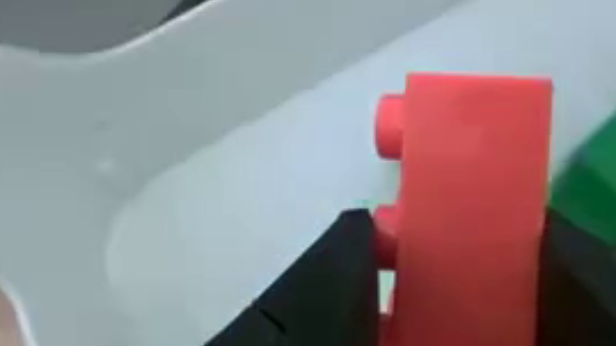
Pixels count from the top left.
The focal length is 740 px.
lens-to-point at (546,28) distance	0.214 m
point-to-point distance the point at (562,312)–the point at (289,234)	0.132 m
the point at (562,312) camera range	0.085 m
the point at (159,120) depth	0.210 m
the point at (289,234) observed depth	0.213 m
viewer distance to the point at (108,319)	0.211 m
